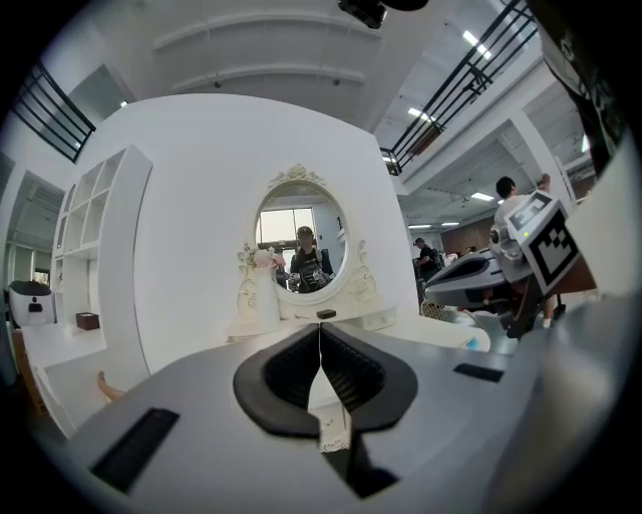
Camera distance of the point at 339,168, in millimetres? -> 823 millimetres
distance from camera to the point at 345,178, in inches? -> 32.2 inches
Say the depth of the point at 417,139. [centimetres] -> 259.0 centimetres
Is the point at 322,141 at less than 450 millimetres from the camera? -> no
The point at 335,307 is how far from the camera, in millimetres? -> 672 millimetres
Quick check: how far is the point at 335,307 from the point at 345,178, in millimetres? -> 707 millimetres
